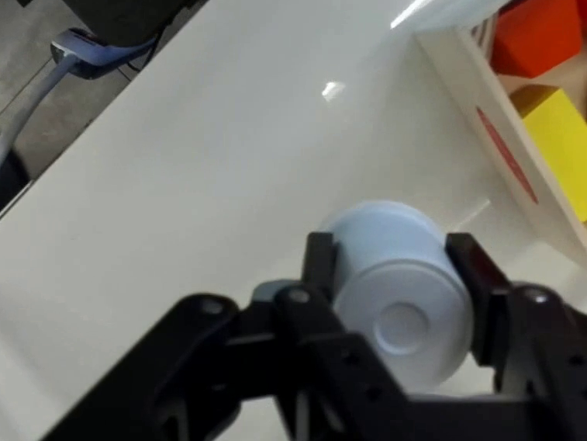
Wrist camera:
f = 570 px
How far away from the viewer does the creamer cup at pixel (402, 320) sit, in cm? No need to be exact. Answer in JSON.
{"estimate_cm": 15}
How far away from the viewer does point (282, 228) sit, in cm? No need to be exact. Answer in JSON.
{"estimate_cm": 30}
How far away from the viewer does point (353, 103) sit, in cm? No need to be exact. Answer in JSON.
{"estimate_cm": 29}
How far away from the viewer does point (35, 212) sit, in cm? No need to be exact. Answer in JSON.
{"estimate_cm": 29}
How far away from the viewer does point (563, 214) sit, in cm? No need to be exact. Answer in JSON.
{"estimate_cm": 24}
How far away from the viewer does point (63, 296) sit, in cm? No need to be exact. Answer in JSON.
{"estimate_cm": 31}
